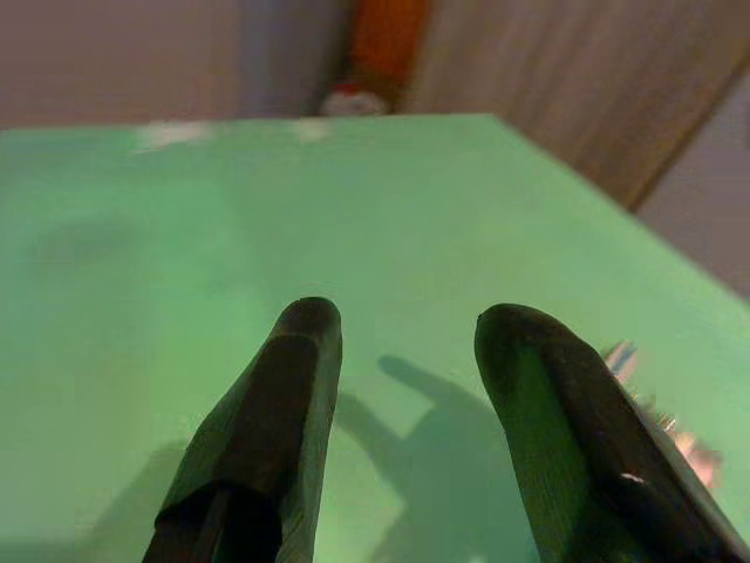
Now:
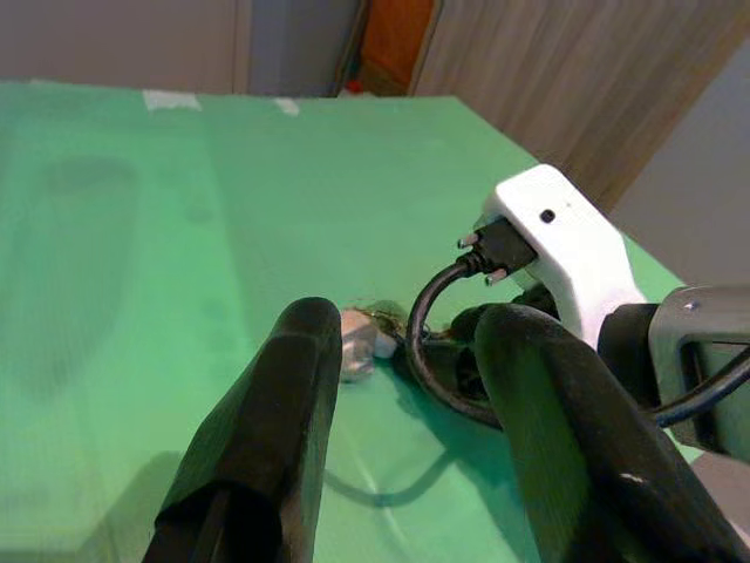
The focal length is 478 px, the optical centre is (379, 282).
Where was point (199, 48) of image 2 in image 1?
[180, 60]
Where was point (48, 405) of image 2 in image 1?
out of view
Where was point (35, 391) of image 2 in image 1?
out of view
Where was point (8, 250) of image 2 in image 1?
out of view
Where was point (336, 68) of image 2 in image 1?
[324, 72]
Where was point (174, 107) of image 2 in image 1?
[180, 142]
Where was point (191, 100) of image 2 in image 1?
[199, 131]
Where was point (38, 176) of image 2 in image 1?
[30, 255]
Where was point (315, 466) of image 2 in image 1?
on the gripper
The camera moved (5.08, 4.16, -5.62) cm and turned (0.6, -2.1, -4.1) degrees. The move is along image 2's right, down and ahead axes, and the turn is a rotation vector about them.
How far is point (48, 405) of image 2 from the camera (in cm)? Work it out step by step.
Same point in image 1: out of view, so can't triangulate
Depth by eye ~ 19.0 cm
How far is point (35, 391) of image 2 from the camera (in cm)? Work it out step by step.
Same point in image 1: out of view, so can't triangulate
Depth by eye ~ 19.3 cm
